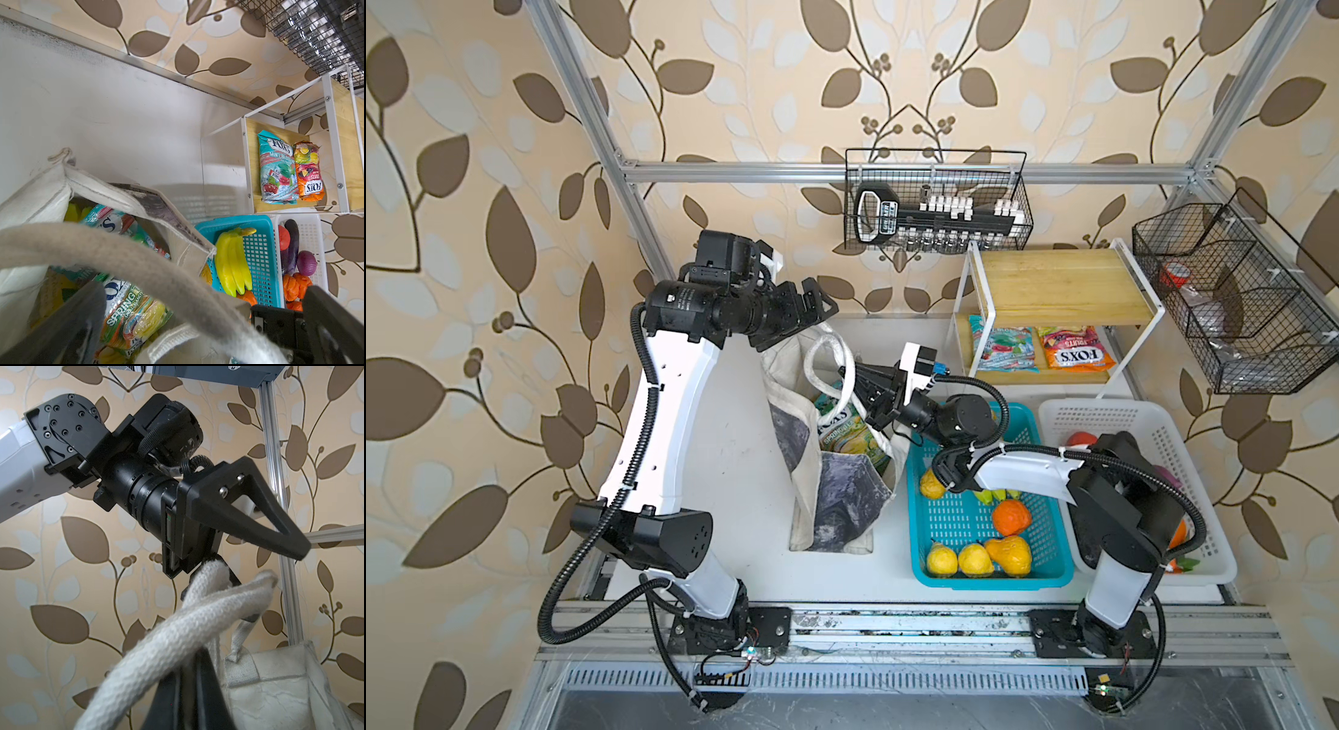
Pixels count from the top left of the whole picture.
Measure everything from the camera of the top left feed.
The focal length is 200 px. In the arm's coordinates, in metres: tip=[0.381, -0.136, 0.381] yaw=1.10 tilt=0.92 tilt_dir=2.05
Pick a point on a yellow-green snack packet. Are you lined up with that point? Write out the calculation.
Yellow-green snack packet: pixel (132, 308)
Going straight down, the gripper lands at: (82, 252)
Offset right in the image ≈ 0.048 m
Offset up in the image ≈ -0.063 m
Image right, in the arm's axes = (cos(yaw), sin(yaw)) = (cos(1.10), sin(1.10)) = (0.454, 0.891)
Image up, in the arm's axes = (-sin(yaw), cos(yaw)) = (-0.891, 0.454)
Move = offset right · image right + offset up · image up = 0.048 · (0.454, 0.891) + (-0.063) · (-0.891, 0.454) = (0.078, 0.014) m
Goal = tip + move = (0.381, -0.136) + (0.078, 0.014) = (0.459, -0.122) m
Length of the move = √(0.078² + 0.014²) = 0.079 m
Lined up (within 0.02 m)? 0.079 ≥ 0.02, so no
